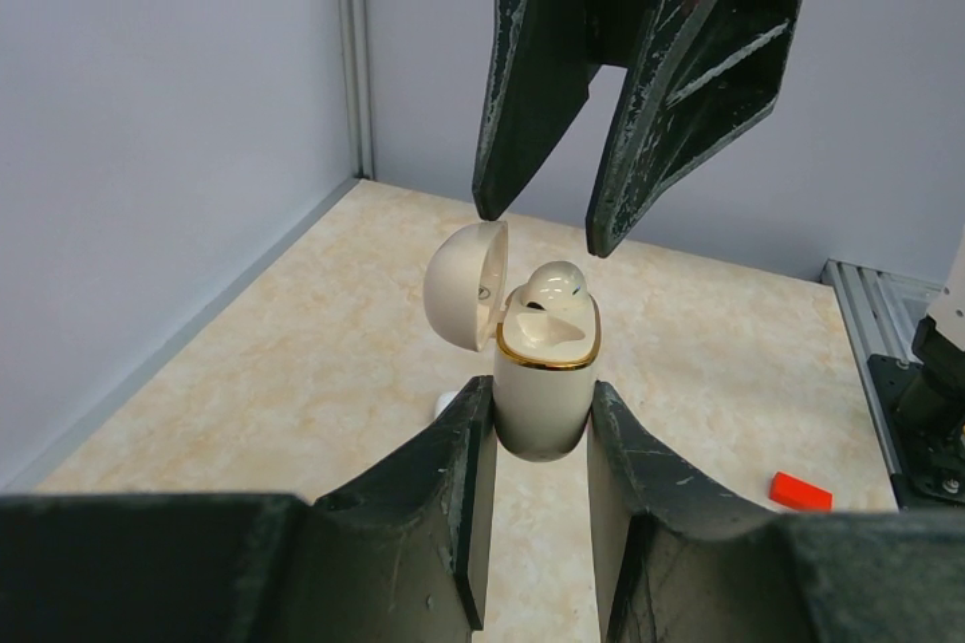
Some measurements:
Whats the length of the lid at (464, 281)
Approximately 0.026 m.
